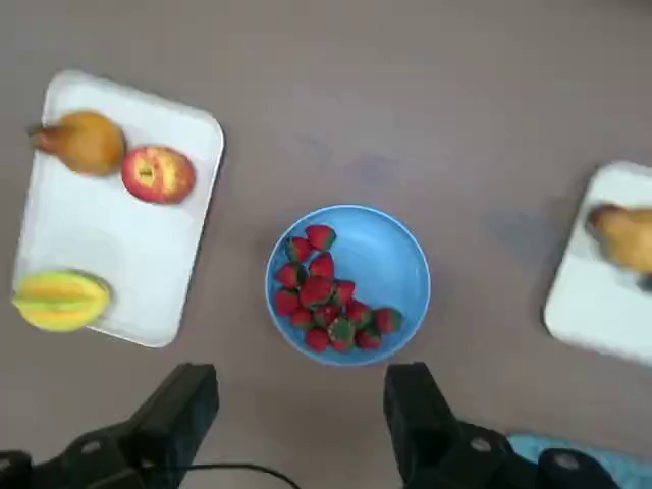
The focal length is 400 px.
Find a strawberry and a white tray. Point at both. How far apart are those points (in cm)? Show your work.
Strawberry: at (320, 234), depth ≈ 46.1 cm
White tray: at (85, 224), depth ≈ 50.2 cm
Offset across the image ≈ 30.4 cm
Depth offset = 50.2 - 46.1 = 4.1 cm
Distance = √(offset across the image² + depth offset²) = √(30.4² + 4.1²) = 30.7 cm
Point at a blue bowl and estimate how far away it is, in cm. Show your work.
Position in the image: (377, 254)
Opposite edges: (265, 285), (430, 285)
Apparent size = 430 - 265 = 165 px
Actual size ≈ 19.8 cm
Depth = focal length × actual size / apparent size = 400 × 19.8 / 165 = 48.0 cm
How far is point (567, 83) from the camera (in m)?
0.449
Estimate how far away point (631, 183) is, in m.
0.461
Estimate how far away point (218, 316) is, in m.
0.515
